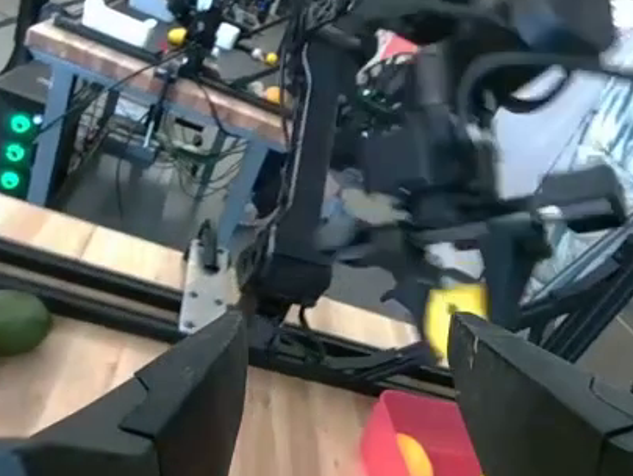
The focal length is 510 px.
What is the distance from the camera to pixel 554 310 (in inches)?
22.72

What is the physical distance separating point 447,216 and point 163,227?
2.037m

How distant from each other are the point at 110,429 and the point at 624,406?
65 mm

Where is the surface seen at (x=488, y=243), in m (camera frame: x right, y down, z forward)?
(0.097, 0.003, 0.289)

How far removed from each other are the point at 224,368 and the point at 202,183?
263.2cm

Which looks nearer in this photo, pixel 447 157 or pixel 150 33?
pixel 447 157

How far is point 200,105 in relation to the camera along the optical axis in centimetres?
146.8

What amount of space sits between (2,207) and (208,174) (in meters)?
2.056

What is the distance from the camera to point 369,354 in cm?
64.3

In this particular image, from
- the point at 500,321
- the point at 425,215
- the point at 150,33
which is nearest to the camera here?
the point at 500,321

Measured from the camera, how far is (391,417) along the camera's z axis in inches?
20.65

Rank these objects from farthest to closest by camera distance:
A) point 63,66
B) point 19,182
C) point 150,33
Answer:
point 19,182, point 150,33, point 63,66

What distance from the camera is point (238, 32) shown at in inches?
85.36

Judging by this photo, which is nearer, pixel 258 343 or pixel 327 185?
pixel 327 185

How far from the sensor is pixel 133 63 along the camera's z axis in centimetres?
143.5

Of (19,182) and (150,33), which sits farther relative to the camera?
(19,182)

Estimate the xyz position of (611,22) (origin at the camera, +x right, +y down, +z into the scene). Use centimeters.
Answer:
(16.4, -11.9, 28.5)

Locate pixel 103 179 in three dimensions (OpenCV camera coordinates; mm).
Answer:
(-982, -270, 2321)

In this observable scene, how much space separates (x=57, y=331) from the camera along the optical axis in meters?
0.486

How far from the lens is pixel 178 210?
2.385m

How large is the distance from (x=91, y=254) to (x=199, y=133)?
225.5 cm

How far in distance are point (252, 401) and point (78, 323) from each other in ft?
0.636

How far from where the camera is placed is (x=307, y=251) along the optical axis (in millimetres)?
505
